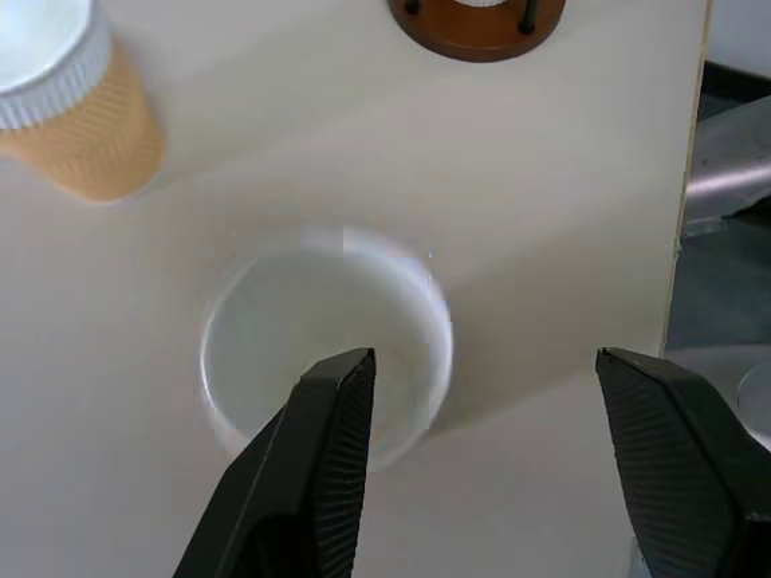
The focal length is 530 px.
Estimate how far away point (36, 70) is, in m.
0.19
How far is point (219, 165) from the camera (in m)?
0.28
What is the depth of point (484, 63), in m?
0.30
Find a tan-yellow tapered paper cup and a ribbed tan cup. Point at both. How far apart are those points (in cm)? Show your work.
Tan-yellow tapered paper cup: pixel (78, 121), depth ≈ 21.7 cm
Ribbed tan cup: pixel (102, 148), depth ≈ 24.1 cm
Difference in the image plane ≈ 0.6 cm
Depth difference = 24.1 - 21.7 = 2.4 cm
Total distance = √(difference in the image plane² + depth difference²) = √(0.6² + 2.4²) = 2.5 cm
